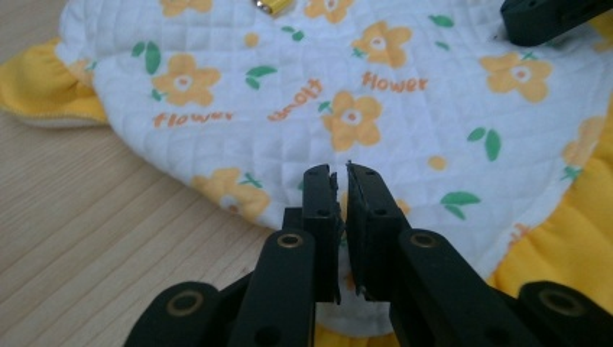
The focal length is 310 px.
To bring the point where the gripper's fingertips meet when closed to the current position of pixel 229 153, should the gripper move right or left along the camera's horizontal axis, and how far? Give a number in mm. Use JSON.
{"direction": "left", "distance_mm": 34}

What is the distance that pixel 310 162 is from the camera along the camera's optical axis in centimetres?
10.7

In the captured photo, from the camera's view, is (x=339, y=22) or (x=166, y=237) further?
(x=339, y=22)

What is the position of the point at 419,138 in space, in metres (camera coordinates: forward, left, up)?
(0.115, -0.042, 0.013)

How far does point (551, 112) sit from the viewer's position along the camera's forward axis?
12.9cm

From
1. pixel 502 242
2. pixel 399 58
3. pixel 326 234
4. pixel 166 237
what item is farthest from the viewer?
pixel 399 58

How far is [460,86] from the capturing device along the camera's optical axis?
13.7 cm

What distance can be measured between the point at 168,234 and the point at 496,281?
0.112 meters

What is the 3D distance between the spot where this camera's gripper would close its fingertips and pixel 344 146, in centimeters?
1.8

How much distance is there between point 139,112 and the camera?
11.3cm

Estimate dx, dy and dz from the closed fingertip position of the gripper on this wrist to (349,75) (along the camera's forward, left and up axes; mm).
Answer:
(21, -9, 49)

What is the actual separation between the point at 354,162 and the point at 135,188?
0.294 feet

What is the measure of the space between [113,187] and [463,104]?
0.494 ft

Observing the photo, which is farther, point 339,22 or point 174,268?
point 339,22

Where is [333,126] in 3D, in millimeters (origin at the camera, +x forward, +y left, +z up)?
(117, -10, 18)

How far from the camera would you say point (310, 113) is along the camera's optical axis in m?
0.120

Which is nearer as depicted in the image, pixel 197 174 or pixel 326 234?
pixel 326 234

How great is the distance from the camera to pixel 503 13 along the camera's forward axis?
5.70 inches

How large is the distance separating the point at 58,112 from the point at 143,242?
75mm

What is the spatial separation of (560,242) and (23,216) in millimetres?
202

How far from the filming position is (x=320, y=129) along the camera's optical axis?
11.5 centimetres

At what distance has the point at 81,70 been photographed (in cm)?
13.0

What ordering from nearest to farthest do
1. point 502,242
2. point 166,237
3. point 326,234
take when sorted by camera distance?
point 326,234 < point 502,242 < point 166,237

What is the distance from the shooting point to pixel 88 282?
0.112 metres

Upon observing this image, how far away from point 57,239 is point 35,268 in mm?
12

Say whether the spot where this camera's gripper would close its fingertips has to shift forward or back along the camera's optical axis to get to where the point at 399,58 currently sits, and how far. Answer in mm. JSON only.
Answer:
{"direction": "forward", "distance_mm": 32}

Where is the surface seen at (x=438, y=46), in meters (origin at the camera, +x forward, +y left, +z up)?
(0.148, -0.062, 0.060)
